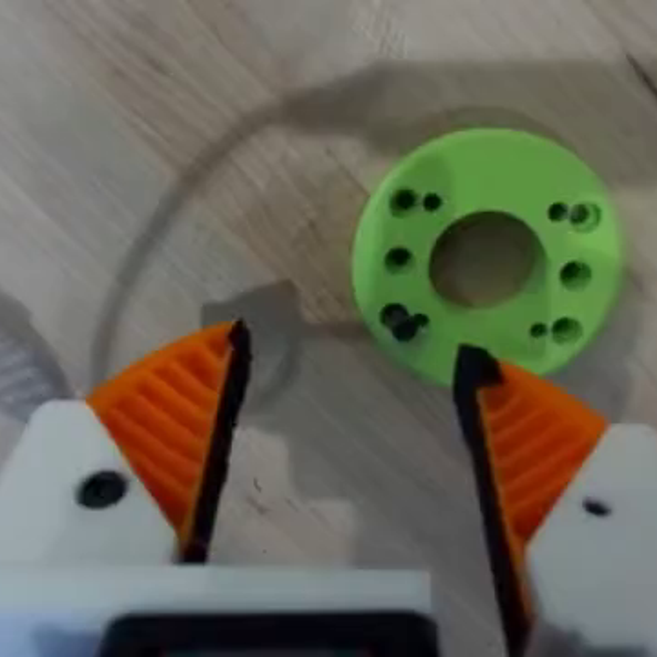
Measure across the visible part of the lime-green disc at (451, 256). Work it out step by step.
Physical size ≈ 8.6 cm
Edges: (352, 266), (621, 241)
Apparent size = √((621 - 352)² + (266 - 241)²) = 270 px
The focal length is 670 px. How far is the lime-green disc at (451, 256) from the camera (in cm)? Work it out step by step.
Distance = focal length · physical size / apparent size = 670 · 8.6 / 270 = 21.3 cm
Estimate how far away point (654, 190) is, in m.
0.23
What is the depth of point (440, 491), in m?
0.26
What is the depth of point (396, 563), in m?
0.27
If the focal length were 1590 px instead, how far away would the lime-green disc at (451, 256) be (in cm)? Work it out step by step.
Distance = focal length · physical size / apparent size = 1590 · 8.6 / 270 = 50.6 cm
